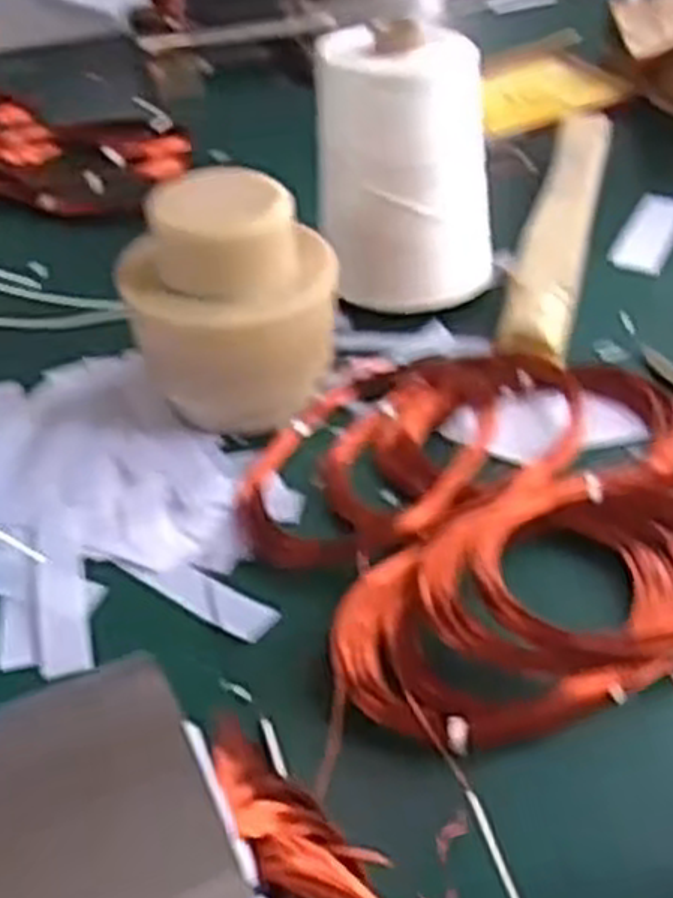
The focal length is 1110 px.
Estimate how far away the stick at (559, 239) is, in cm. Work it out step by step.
Edges: (582, 114), (531, 354)
True size ≈ 17.4 cm
Apparent size = √((582 − 531)² + (354 − 114)²) = 245 px
Depth = focal length × true size / apparent size = 1110 × 17.4 / 245 = 78.8 cm
